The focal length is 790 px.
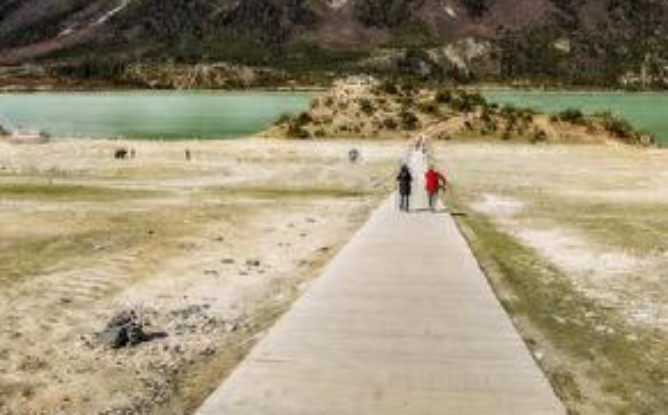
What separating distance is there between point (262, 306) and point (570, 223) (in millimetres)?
14453

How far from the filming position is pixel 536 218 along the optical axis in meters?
28.3

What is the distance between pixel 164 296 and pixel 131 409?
6.26 meters

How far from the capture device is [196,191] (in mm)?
36830

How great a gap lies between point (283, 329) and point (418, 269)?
219 inches

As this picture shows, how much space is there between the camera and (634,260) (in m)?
20.8

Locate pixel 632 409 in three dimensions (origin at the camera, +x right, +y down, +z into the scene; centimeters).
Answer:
(395, 264, 1073)

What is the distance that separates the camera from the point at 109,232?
79.6ft

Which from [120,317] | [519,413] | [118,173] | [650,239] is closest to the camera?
[519,413]

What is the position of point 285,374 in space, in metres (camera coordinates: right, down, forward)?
(-0.63, 2.18, 10.75)

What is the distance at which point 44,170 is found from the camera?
155 ft

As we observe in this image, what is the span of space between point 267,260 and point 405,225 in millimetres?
5467

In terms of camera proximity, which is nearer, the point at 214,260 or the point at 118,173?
the point at 214,260

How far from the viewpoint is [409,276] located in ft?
55.7

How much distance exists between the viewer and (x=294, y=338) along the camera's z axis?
12.4 metres

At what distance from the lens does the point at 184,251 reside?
21.9m

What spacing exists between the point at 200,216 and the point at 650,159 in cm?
4051

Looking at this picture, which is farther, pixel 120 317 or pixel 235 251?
pixel 235 251

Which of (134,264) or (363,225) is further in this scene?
(363,225)

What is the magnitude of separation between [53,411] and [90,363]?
75.9 inches

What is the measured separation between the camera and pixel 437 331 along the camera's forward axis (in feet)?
42.4

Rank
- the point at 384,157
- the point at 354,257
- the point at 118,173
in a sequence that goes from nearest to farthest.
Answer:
the point at 354,257
the point at 118,173
the point at 384,157

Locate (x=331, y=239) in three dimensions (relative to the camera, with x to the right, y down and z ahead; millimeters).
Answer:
(-63, 920, 23852)
